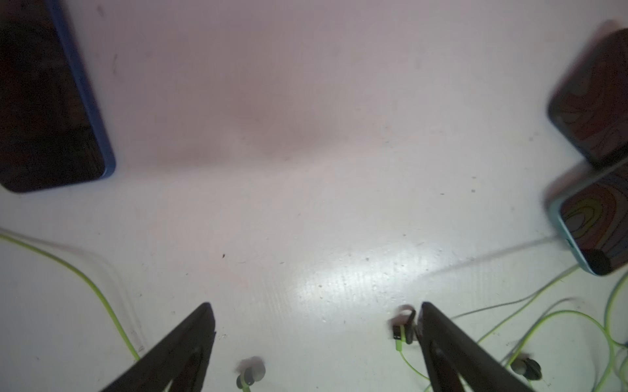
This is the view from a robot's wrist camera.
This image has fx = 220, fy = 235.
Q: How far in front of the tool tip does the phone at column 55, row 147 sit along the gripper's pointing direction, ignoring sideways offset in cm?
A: 7.7
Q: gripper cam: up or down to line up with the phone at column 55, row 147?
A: up
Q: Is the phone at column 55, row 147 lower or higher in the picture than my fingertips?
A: higher
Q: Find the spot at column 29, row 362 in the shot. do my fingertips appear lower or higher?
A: higher
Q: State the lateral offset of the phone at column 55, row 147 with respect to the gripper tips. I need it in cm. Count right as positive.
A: -16.8
